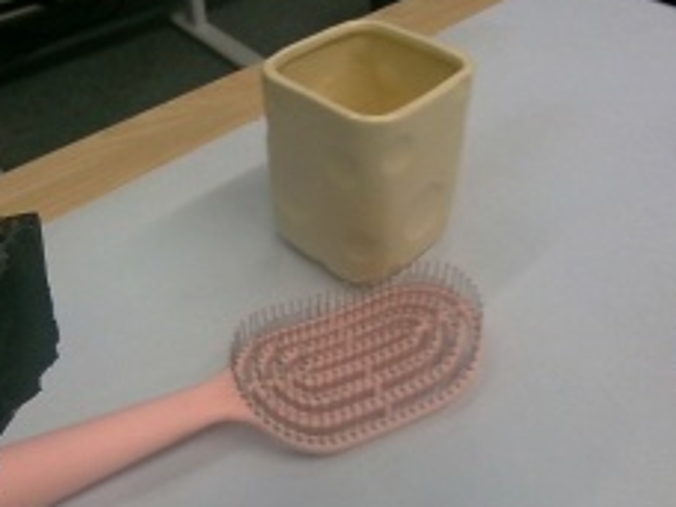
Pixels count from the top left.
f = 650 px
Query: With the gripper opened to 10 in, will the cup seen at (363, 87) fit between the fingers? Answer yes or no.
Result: yes
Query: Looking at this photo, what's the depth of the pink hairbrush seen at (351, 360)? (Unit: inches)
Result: around 11.8 in
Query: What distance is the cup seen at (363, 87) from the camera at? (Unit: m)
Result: around 0.357 m
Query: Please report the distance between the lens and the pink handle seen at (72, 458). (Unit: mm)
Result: around 254 mm
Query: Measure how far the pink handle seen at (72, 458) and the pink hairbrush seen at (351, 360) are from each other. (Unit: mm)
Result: around 125 mm
